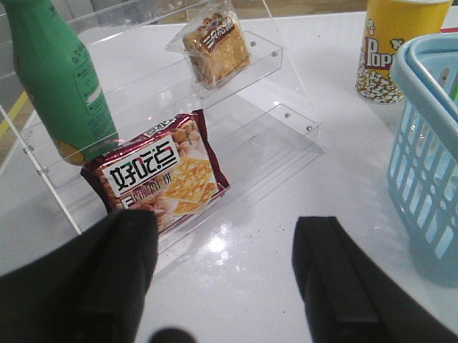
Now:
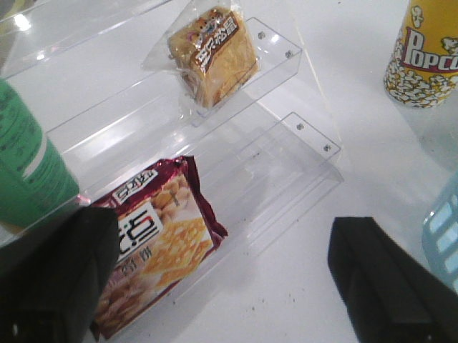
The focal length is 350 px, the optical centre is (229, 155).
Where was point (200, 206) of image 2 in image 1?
[207, 153]
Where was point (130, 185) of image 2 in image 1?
[156, 127]
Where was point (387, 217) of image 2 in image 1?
[359, 176]
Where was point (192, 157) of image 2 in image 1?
[201, 110]
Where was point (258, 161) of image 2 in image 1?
[255, 142]
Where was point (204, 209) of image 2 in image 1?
[210, 158]
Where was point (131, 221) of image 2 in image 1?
[157, 147]
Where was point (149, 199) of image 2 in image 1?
[170, 133]
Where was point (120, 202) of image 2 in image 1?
[149, 136]
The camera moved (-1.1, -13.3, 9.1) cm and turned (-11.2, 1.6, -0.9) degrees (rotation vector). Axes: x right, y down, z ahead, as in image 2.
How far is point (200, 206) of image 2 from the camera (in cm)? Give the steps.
Same point in image 1: (207, 153)
Lens distortion: small
Corrected for the turn = (207, 153) rotated by (11.2, -1.6, 0.9) degrees = (197, 83)
Disparity in y = 83 − 206 = -123 px
Pixels from centre = 83 − 155 = -72 px
Depth = (focal length × move down − pixels from centre × move ahead) ÷ disparity = (350 × (-13.3) − (-72) × 9.1) ÷ (-123) = (-4655 − (-655.2)) ÷ (-123) = -3999.8 ÷ (-123) = 32.5 cm
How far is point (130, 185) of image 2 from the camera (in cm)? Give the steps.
Same point in image 1: (156, 127)
Lens distortion: small
Corrected for the turn = (156, 127) rotated by (11.2, -1.6, 0.9) degrees = (144, 54)
Disparity in y = 54 − 185 = -131 px
Pixels from centre = 54 − 155 = -101 px
Depth = (focal length × move down − pixels from centre × move ahead) ÷ disparity = (350 × (-13.3) − (-101) × 9.1) ÷ (-131) = (-4655 − (-919.1)) ÷ (-131) = -3735.9 ÷ (-131) = 28.5 cm
